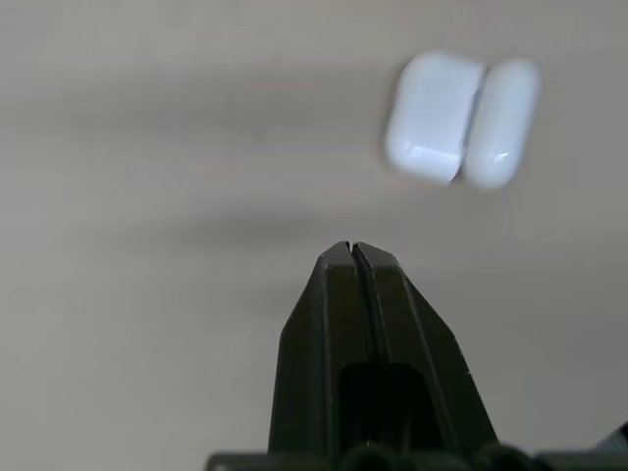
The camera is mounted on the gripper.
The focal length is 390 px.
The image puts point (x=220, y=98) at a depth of 16 centimeters.
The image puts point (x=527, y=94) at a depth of 16 centimeters.
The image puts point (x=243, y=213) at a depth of 16 centimeters.
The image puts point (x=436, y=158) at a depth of 16 centimeters.
